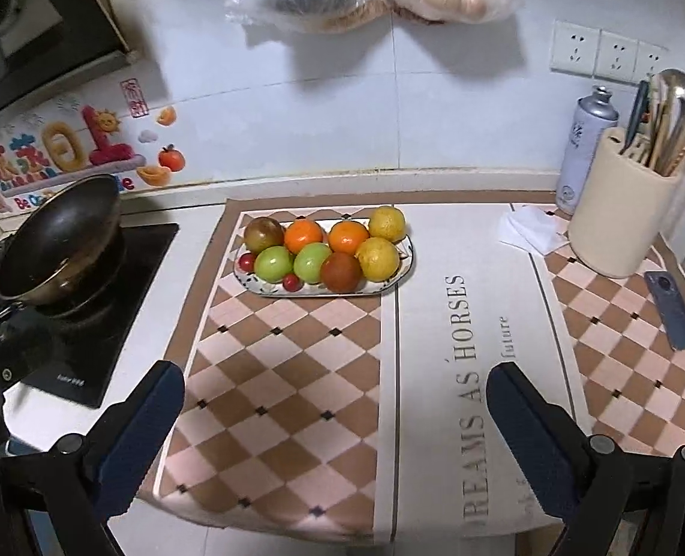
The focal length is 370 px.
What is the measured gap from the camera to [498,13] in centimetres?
34.8

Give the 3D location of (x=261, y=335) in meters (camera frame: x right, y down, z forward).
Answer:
(-0.112, 0.081, 0.508)

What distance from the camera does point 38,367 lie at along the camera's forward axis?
493mm

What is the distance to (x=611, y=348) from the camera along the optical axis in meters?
0.42

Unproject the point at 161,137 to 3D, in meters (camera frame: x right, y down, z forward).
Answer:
(-0.351, -0.270, 0.619)

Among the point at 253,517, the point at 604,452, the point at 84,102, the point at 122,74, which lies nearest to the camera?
the point at 604,452

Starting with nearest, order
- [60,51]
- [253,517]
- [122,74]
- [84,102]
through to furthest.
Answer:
[253,517] < [60,51] < [122,74] < [84,102]

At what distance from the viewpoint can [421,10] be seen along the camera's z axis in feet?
1.22

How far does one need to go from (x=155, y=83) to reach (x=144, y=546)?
1.36 metres

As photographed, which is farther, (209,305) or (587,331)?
(209,305)

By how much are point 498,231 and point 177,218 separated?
0.63 meters

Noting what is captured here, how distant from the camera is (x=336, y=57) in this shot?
50.1 cm

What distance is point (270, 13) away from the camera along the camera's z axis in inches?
13.82

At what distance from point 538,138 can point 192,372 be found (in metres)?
0.69

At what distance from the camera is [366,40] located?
0.48m

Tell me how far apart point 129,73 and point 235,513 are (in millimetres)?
703

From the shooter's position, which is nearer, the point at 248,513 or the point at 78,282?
the point at 248,513

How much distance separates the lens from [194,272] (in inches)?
23.81

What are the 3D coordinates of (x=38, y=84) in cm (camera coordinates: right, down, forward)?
(-54.0, -33.6, 42.2)

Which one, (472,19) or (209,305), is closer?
(472,19)

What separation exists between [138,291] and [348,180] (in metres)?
0.43

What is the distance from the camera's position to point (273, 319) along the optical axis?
1.721ft

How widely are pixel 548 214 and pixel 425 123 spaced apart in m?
0.28
